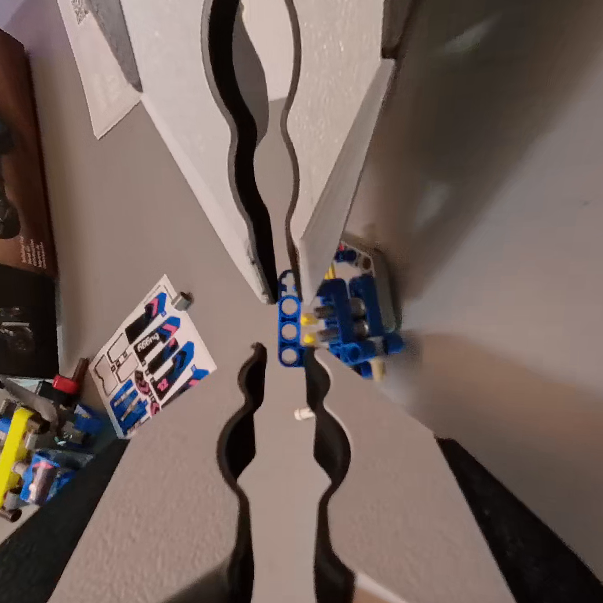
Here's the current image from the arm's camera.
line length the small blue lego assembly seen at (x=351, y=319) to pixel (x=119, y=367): 6.8 in.
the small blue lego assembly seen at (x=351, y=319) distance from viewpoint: 6.4 in.
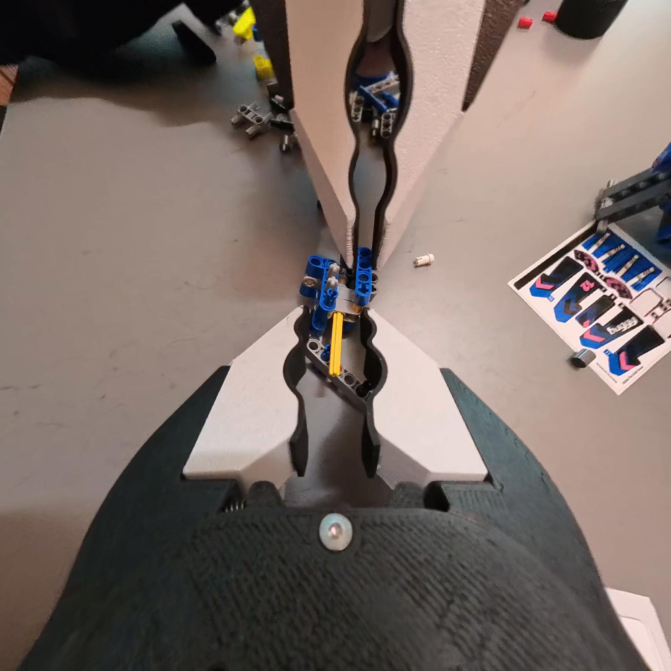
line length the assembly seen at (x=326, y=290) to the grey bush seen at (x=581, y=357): 5.4 in.
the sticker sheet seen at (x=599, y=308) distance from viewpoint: 6.3 in.
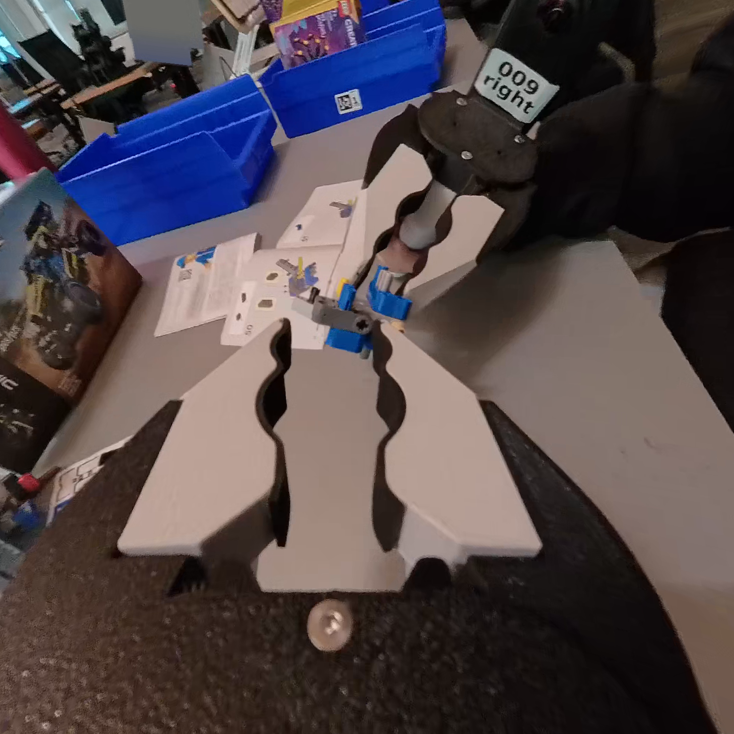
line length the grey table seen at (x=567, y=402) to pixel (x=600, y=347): 1.7 in.
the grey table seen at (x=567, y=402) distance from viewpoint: 8.7 in.
